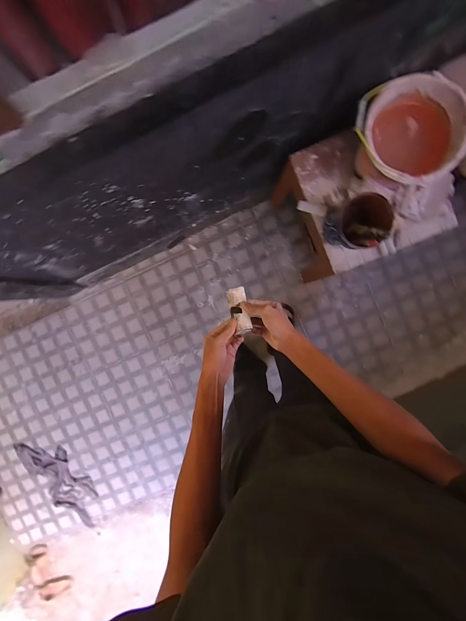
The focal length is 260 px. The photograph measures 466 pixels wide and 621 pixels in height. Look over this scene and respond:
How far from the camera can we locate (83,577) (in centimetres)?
157.7

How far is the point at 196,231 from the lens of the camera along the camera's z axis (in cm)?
138.5

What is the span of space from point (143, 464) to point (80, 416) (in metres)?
0.459

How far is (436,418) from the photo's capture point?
1065mm

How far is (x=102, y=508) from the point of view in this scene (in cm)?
154.0

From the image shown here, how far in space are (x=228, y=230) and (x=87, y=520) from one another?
6.131 ft

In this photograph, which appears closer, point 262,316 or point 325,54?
point 262,316

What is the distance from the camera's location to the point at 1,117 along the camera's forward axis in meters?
0.443

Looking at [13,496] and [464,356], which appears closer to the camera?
[464,356]

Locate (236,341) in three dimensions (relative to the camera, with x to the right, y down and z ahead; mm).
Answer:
(6, 66, 554)

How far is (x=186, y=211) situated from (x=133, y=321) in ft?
2.344

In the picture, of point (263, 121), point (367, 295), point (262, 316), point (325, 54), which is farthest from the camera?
point (367, 295)

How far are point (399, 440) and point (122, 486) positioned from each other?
5.636 ft

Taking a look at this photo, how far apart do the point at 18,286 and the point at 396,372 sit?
1.845 metres

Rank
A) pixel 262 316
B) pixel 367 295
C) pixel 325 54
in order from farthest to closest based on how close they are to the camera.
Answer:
pixel 367 295 > pixel 325 54 > pixel 262 316

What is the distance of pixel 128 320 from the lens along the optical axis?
1476 millimetres

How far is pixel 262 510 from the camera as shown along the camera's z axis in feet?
0.969

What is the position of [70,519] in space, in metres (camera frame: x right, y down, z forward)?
(-0.955, 1.232, 1.530)

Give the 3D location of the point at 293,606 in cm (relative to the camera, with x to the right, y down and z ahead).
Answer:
(4.3, 20.8, 18.3)

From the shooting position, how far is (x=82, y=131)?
1.543ft

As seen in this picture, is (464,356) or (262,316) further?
(464,356)

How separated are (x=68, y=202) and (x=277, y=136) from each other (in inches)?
24.96

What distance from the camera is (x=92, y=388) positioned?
150.9 centimetres
